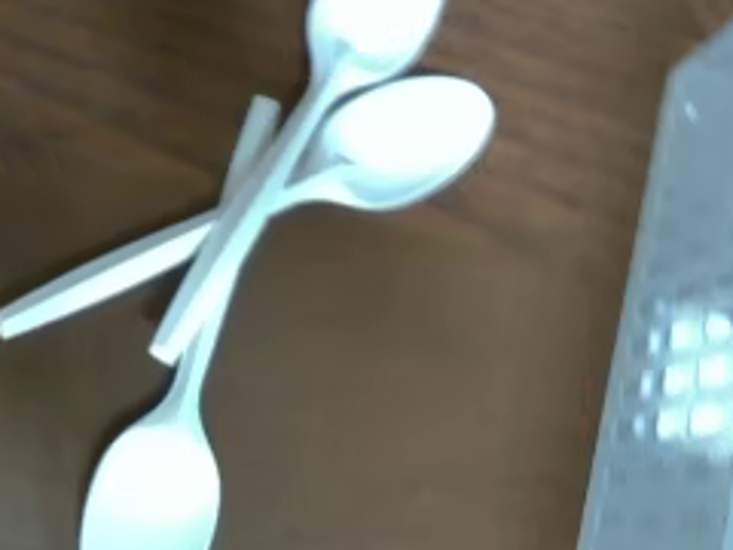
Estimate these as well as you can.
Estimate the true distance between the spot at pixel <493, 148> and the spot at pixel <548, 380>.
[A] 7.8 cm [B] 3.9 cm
[A] 7.8 cm

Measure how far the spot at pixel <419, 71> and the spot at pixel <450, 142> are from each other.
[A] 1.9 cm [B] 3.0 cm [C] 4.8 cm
[B] 3.0 cm

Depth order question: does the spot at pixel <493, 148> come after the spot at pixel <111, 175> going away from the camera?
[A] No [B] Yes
[B] Yes

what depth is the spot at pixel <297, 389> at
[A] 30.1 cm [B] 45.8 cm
[A] 30.1 cm

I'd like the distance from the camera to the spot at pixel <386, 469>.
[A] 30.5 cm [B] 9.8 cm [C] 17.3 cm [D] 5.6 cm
[A] 30.5 cm

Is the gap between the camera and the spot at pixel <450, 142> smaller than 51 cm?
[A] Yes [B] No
[A] Yes

